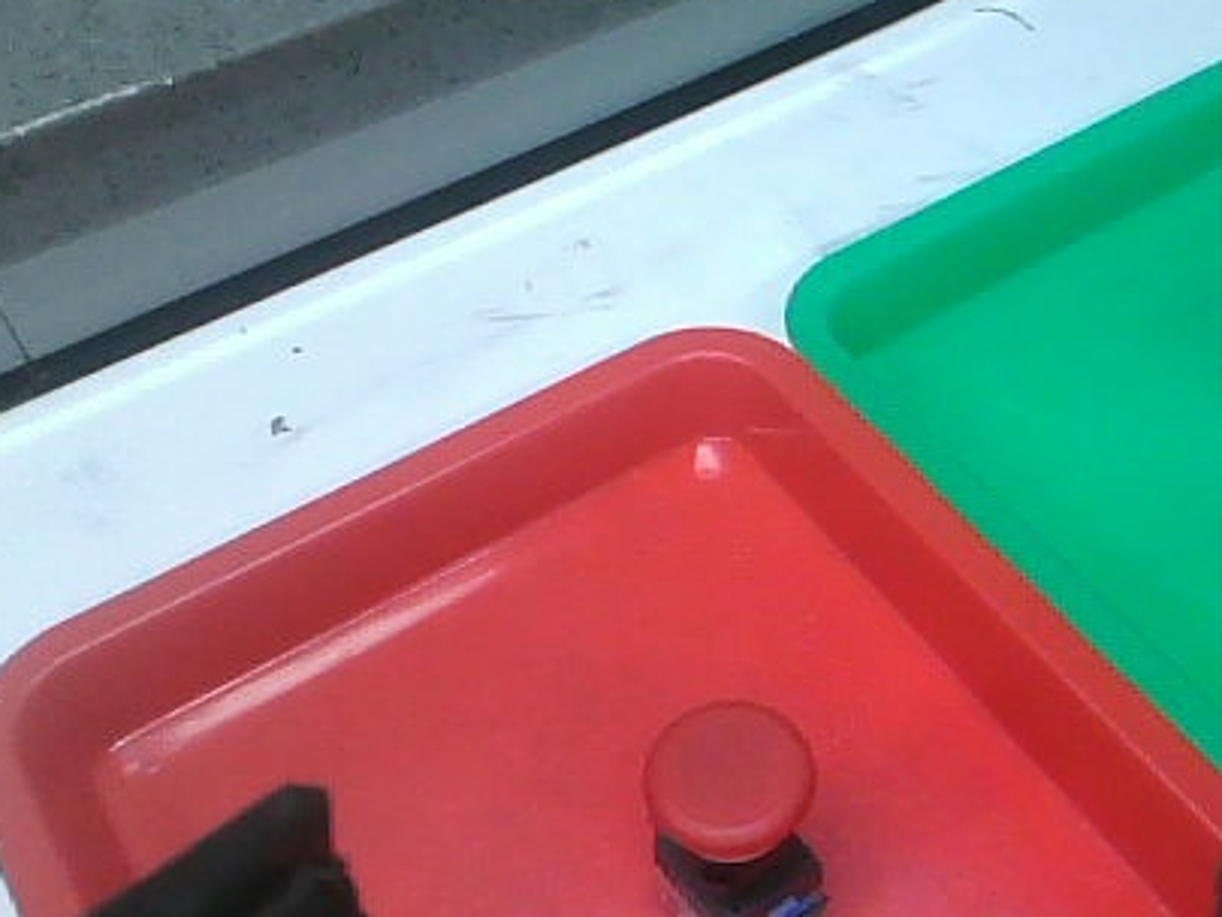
**Can you estimate how wide the dark red cap seen at (731, 773) actually is? No need to be exact.**
Approx. 0.04 m.

